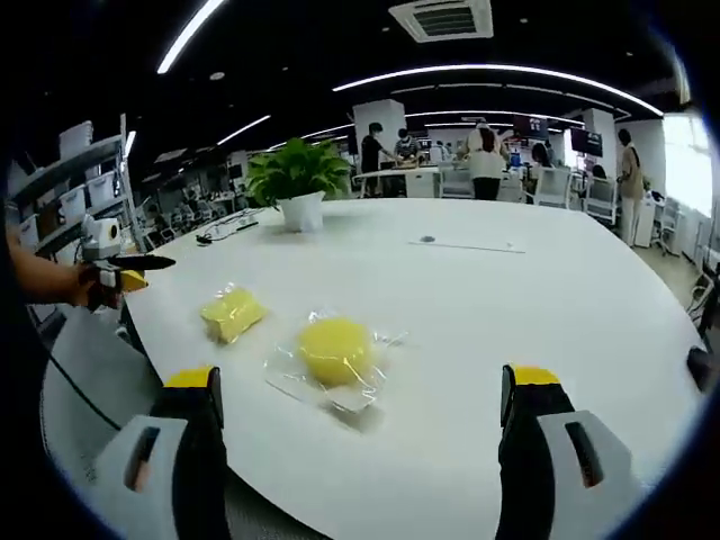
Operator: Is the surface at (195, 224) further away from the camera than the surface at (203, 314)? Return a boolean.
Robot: true
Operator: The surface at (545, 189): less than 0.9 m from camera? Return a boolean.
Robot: false
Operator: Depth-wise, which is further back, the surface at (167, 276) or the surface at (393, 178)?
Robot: the surface at (393, 178)
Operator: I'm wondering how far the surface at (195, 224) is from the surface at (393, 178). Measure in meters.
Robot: 4.57 m
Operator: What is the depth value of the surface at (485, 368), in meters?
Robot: 0.22 m
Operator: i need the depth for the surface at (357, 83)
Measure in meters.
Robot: 3.36 m
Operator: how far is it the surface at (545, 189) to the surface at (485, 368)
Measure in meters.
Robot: 2.49 m
